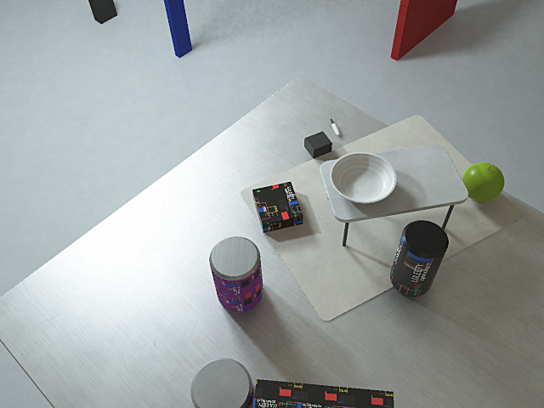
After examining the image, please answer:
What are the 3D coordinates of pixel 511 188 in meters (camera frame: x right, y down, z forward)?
(0.897, -0.059, 1.982)

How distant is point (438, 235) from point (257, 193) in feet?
1.065

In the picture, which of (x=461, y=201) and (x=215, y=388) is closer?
(x=215, y=388)

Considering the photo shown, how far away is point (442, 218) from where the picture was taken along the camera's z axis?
92.1 cm

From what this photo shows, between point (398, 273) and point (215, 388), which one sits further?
point (398, 273)

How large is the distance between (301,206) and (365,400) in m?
0.379

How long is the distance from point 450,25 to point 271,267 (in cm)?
217.6

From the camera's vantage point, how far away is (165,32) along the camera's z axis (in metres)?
2.646

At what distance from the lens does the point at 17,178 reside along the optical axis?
6.848 ft

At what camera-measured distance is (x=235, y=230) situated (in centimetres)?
92.1

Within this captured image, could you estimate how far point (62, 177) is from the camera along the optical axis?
208.5 cm

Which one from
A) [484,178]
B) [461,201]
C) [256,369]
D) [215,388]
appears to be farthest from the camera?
[484,178]

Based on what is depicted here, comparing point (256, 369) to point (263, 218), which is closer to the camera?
point (256, 369)

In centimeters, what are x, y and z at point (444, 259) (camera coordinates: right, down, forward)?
(28.4, 9.2, 87.3)

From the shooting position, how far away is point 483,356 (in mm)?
773

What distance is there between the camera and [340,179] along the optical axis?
2.808ft

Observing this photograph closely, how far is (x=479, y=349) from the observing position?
2.556 feet

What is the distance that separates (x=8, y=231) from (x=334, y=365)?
1.576 m

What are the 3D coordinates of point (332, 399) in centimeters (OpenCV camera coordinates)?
(7.6, 24.5, 66.4)

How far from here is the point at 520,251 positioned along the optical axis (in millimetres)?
879

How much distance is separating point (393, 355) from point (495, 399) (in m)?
0.147

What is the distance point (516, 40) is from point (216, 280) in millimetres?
2327

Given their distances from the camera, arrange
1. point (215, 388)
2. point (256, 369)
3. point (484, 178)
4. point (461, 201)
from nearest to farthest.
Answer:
point (215, 388), point (256, 369), point (461, 201), point (484, 178)
